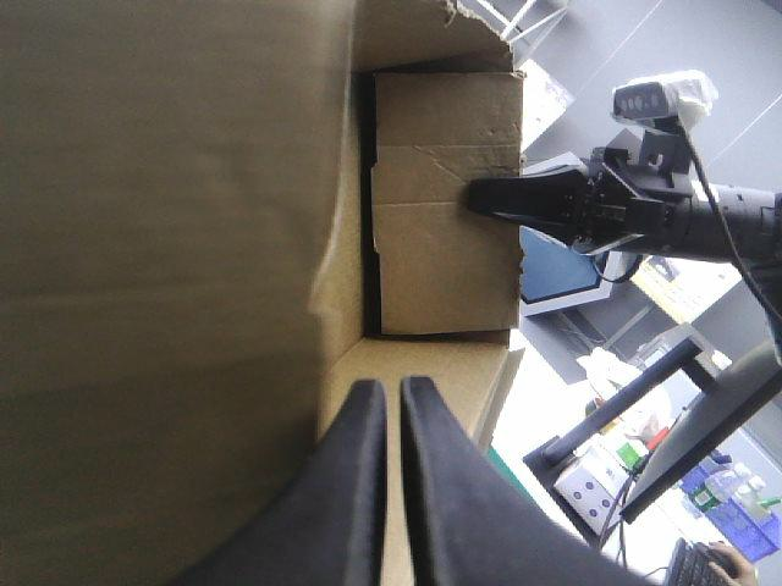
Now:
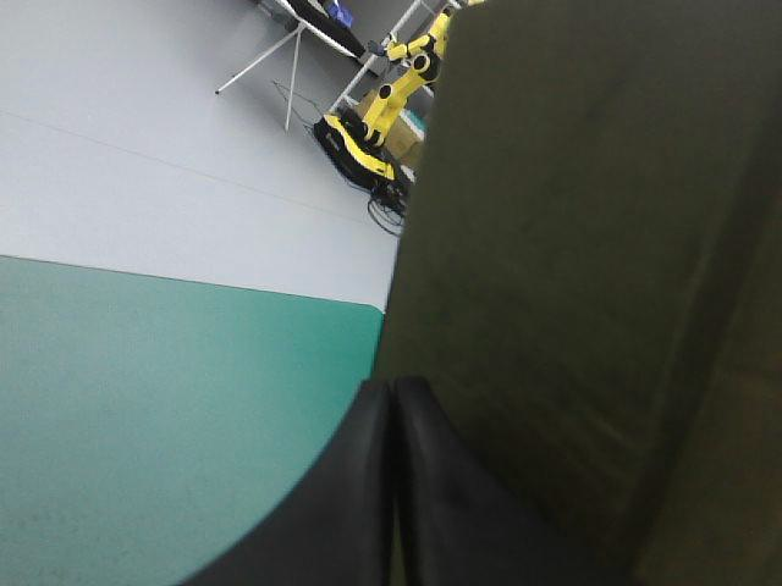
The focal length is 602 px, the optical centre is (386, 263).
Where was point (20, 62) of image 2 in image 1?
out of view
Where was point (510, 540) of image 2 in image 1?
on the gripper
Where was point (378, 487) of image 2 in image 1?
on the gripper
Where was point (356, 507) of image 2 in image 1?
on the gripper
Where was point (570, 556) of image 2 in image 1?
on the gripper
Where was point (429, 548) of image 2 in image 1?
on the gripper
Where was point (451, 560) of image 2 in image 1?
on the gripper
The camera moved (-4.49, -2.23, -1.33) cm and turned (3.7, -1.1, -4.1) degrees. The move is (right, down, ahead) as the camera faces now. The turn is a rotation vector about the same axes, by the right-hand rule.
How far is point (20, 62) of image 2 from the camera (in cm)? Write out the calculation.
Match in image 1: out of view, so can't triangulate
Depth ≈ 280.2 cm
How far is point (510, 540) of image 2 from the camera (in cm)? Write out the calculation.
Match in image 1: it moves with the camera, so can't triangulate
Depth ≈ 6.5 cm
